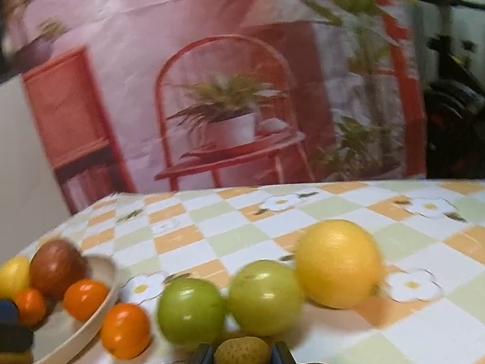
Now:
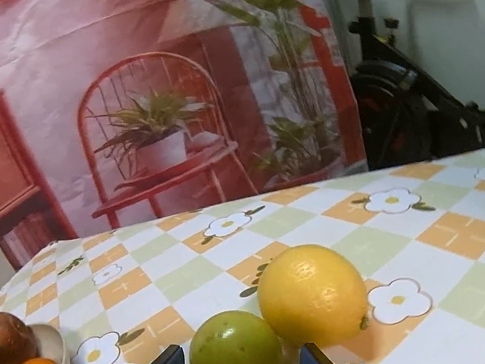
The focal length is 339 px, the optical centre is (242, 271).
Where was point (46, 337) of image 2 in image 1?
[99, 269]
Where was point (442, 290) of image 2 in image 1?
[453, 285]
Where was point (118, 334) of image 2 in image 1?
[166, 275]
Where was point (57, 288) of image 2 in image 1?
[114, 232]
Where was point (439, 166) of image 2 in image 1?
[482, 186]
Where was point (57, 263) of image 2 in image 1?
[117, 211]
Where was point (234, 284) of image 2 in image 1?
[277, 250]
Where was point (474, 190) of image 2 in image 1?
out of view
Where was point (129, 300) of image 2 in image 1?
[182, 249]
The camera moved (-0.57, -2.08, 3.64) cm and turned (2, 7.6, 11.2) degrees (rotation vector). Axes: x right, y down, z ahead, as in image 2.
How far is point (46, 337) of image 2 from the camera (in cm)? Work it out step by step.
In image 1: (99, 269)
Lens distortion: too large to triangulate
Depth by eye ≈ 26.2 cm
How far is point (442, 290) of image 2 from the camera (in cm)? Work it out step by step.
In image 1: (453, 285)
Lens distortion: too large to triangulate
Depth by eye ≈ 18.3 cm
